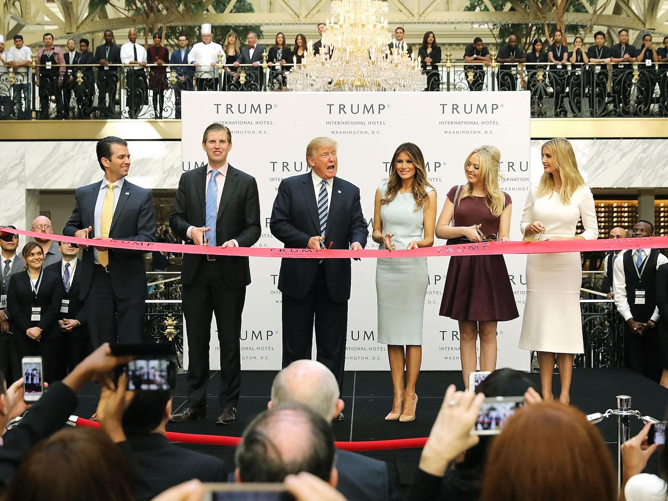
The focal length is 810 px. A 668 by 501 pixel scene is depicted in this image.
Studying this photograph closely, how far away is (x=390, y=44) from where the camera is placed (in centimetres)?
1892

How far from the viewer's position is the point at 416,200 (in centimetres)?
532

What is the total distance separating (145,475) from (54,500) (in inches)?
27.2

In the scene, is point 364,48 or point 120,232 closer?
point 120,232

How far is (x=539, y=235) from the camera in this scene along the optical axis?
17.0 ft

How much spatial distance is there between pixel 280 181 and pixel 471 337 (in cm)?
255

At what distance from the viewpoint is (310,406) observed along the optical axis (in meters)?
2.07

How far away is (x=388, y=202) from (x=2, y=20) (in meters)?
16.5

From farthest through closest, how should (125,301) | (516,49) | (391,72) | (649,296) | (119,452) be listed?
(516,49), (391,72), (649,296), (125,301), (119,452)

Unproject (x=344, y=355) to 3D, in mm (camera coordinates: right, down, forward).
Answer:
(71, 710, 5488)

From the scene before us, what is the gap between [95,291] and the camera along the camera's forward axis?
5.13 m

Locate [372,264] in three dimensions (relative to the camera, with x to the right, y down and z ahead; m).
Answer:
(0.34, 0.13, 7.17)

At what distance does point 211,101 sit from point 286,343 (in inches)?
105

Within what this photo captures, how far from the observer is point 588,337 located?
818cm

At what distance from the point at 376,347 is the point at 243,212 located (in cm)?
231

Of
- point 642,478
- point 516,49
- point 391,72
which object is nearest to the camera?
point 642,478

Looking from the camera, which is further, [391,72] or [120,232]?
[391,72]

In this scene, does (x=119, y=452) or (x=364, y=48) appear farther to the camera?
(x=364, y=48)

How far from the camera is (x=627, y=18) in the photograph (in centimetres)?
1952

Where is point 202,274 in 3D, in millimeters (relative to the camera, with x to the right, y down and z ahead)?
(-846, 153, 5234)

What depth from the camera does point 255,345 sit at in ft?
23.5

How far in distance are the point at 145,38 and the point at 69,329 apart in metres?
12.8

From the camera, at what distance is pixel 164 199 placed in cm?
2045
